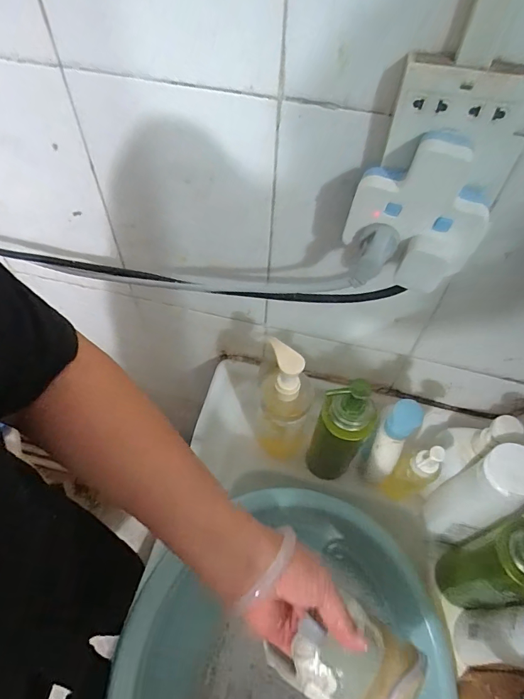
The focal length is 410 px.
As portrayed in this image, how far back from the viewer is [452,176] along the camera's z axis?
306 mm

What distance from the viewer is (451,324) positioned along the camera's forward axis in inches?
19.19

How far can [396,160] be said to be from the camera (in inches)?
13.23

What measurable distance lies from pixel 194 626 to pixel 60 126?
1.822 ft

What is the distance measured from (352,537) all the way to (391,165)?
42.0cm

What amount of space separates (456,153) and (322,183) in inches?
4.90

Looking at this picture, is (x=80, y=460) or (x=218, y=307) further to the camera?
(x=218, y=307)

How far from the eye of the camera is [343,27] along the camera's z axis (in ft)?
1.339

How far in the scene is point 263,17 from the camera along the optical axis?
0.295 m

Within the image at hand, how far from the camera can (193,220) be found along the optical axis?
467 mm

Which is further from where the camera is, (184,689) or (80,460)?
(184,689)

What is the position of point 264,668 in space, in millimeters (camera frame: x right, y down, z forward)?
(3, 368, 477)

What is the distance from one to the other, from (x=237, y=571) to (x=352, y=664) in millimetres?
115

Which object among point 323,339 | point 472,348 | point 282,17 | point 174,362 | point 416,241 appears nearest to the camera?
point 282,17

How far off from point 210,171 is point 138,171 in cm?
8.6

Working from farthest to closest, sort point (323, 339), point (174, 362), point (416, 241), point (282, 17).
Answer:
point (174, 362)
point (323, 339)
point (416, 241)
point (282, 17)

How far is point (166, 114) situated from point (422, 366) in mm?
434

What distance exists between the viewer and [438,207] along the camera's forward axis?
12.89 inches

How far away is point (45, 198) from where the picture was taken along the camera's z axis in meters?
0.501

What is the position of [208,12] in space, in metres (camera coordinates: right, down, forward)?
(-0.040, -0.253, 0.310)

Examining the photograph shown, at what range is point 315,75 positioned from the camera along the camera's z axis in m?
0.511

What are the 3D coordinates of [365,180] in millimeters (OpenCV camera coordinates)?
(84, -137, 336)
